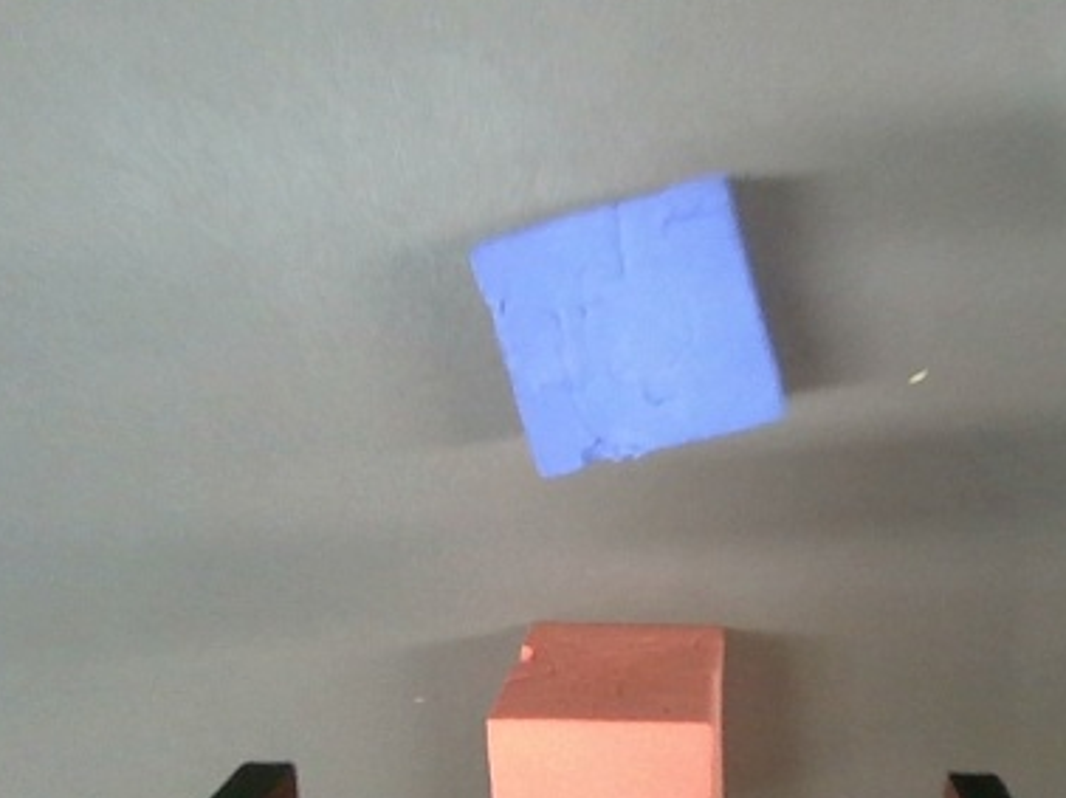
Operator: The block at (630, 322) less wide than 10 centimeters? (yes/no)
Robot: yes
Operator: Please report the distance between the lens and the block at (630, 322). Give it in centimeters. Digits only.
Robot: 25.7
